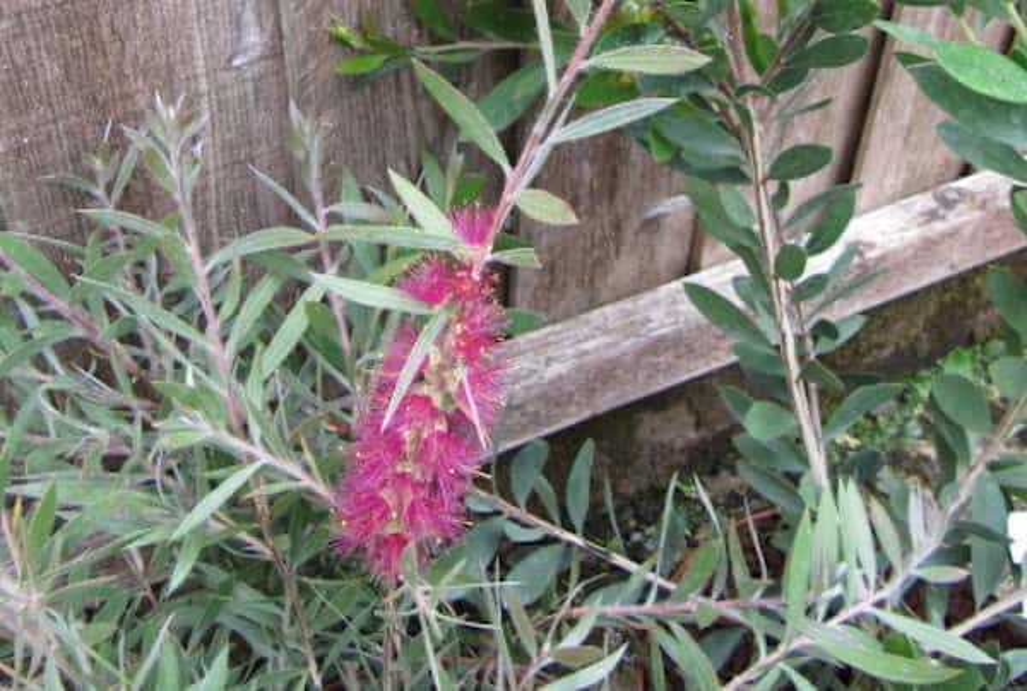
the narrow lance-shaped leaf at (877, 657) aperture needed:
0.009 m
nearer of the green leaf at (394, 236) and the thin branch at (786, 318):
the green leaf
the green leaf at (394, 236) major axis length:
0.045 m
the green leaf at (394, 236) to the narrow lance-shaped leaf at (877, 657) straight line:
0.234 m
